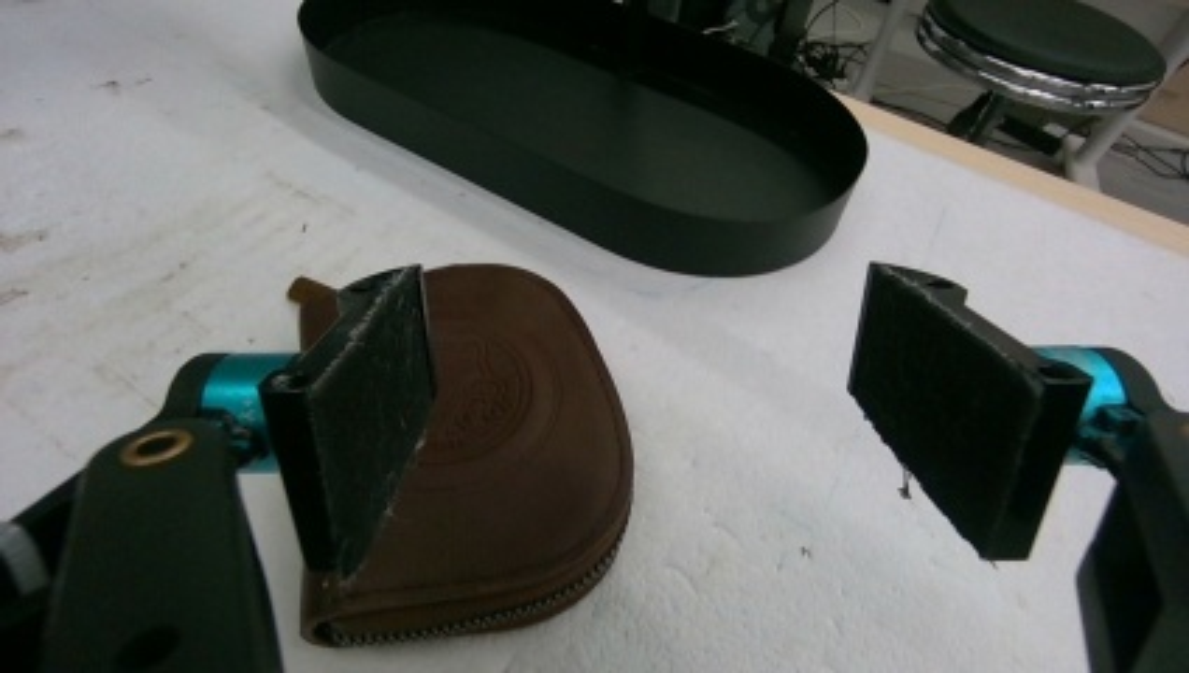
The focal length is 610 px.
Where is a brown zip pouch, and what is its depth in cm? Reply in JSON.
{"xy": [492, 551], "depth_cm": 13.8}
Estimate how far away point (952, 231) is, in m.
0.288
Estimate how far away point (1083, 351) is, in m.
0.084
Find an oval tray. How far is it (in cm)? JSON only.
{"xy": [663, 141], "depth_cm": 31.1}
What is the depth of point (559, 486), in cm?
14.9
